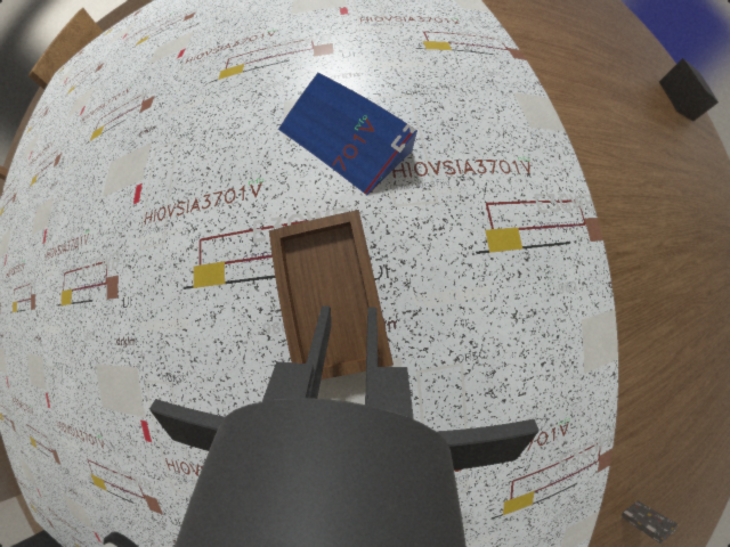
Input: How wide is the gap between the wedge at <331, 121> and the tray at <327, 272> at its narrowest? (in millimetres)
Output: 17 mm
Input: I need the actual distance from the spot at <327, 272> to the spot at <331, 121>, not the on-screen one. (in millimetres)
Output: 114 mm
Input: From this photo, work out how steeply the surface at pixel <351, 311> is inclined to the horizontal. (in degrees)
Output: 0 degrees
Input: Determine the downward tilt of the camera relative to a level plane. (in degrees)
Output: 81 degrees
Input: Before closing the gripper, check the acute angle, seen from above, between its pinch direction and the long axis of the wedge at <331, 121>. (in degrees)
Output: 40 degrees
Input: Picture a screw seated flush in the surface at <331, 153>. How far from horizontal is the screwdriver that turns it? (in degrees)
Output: 63 degrees
